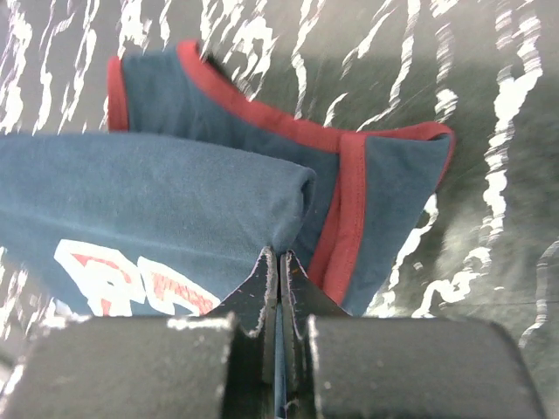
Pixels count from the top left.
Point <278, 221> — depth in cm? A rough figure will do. I'd say 14 centimetres.
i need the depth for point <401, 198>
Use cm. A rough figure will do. 22 centimetres.
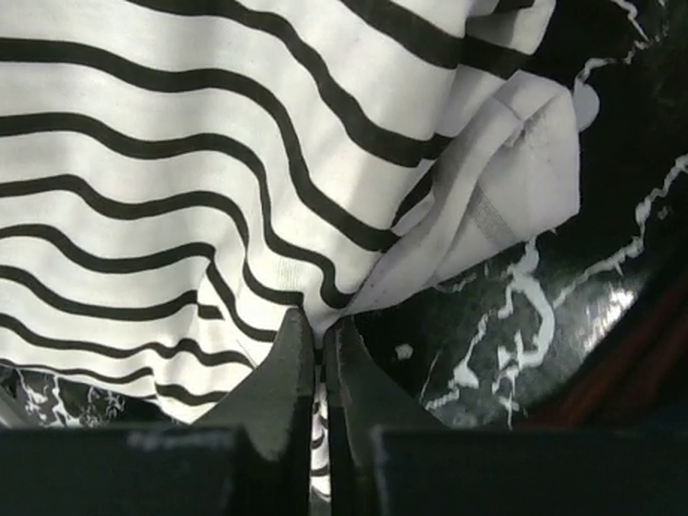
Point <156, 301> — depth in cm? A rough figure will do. I'd say 19 centimetres.
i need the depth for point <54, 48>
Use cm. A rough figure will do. 14 centimetres.
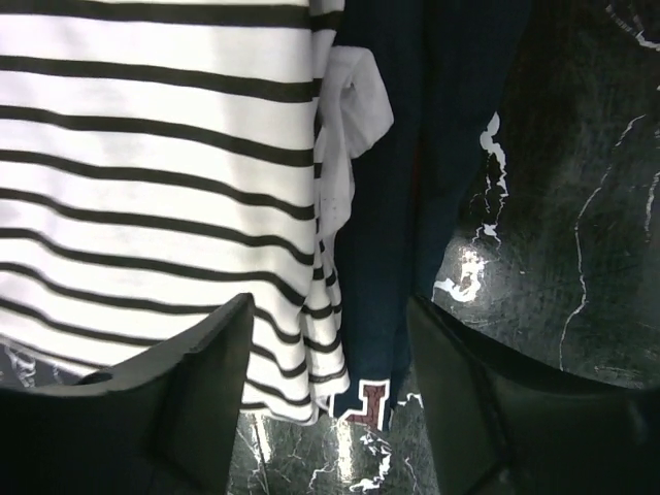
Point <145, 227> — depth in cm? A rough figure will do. I'd say 16 centimetres.
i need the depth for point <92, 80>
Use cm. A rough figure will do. 14 centimetres.
